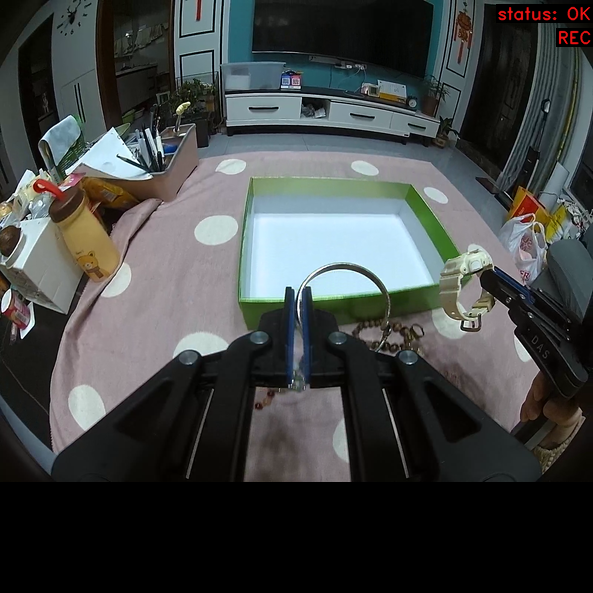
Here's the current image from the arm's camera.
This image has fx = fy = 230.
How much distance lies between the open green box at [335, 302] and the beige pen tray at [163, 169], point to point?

My estimate is 39 centimetres.

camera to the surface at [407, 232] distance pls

37 centimetres.

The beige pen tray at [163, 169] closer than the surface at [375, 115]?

yes

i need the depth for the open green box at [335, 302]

That's 20 centimetres.

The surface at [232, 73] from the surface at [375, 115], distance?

~124 centimetres

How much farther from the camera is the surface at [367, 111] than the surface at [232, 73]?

By about 33 centimetres.

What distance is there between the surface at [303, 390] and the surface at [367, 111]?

That's roughly 202 centimetres.

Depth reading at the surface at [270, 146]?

About 160 centimetres from the camera.

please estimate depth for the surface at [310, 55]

154 centimetres.

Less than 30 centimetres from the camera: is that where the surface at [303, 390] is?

yes

